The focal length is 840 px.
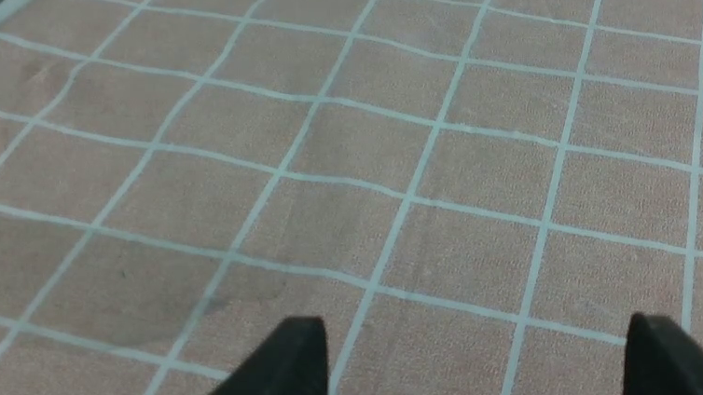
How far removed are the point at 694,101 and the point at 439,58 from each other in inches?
3.99

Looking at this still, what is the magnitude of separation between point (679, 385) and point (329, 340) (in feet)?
0.55

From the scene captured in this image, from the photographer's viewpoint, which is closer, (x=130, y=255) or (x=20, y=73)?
(x=130, y=255)

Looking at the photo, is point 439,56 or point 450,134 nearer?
point 450,134

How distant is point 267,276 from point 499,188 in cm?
8.3

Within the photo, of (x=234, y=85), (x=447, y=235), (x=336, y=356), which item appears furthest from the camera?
(x=234, y=85)

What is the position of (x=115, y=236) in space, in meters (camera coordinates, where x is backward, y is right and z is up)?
(-0.284, -0.076, -0.012)

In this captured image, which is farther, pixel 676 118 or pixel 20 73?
pixel 20 73

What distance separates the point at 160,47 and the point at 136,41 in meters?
0.01

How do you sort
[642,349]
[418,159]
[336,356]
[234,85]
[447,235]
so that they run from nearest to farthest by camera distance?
[642,349]
[336,356]
[447,235]
[418,159]
[234,85]

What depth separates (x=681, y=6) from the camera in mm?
351

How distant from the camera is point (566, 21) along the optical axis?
0.35 m

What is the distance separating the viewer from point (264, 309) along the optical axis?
260mm

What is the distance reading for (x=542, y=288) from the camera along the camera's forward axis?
0.843 ft

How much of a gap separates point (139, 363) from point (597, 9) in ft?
0.77

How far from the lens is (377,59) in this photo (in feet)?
1.11

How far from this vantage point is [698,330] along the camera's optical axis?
242mm

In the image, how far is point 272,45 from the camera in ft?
1.15

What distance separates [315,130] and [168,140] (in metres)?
0.05

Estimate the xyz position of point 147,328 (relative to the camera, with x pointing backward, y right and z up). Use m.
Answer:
(-0.259, -0.059, -0.038)

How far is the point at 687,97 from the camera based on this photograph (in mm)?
311

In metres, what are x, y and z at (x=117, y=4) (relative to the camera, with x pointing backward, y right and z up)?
(-0.376, -0.101, 0.084)

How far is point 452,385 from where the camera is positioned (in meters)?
0.24
